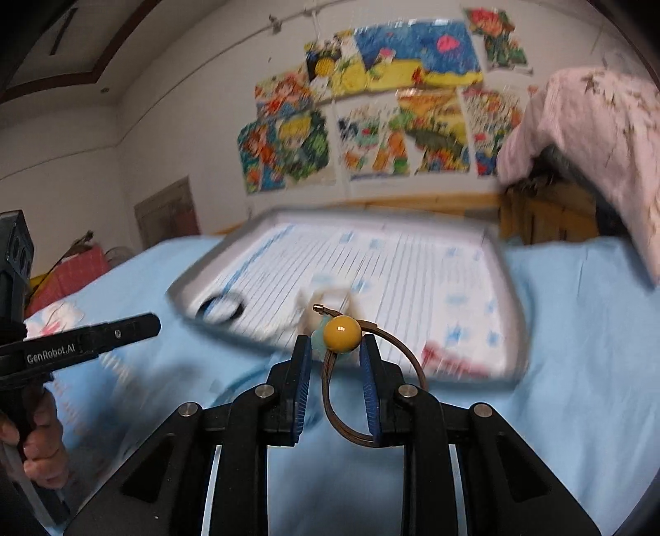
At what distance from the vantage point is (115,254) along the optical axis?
158.7 cm

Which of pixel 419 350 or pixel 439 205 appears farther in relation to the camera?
pixel 439 205

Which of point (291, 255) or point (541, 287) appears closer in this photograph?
point (541, 287)

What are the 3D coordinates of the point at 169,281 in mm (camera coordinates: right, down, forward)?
(-234, 5, 312)

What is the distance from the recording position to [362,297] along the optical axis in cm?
25.5

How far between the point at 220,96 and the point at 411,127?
1.054 m

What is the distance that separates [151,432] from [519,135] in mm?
1001

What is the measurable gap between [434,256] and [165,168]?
187.8cm

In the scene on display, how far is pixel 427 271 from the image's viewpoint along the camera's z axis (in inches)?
11.10

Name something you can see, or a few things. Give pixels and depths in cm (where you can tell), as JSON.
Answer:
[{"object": "brown cord bracelet", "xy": [408, 355]}, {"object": "tray", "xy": [510, 301], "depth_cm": 19.9}]

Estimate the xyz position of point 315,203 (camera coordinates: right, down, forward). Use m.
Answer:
(-0.078, -0.343, 1.134)

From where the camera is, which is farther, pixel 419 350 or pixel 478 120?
pixel 478 120

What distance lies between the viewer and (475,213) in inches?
33.96

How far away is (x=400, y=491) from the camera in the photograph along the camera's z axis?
4.00 inches

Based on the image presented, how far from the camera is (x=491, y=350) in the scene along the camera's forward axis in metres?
0.182

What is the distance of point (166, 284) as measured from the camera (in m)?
0.306

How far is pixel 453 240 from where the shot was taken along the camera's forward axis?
334 millimetres

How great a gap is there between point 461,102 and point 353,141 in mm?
494
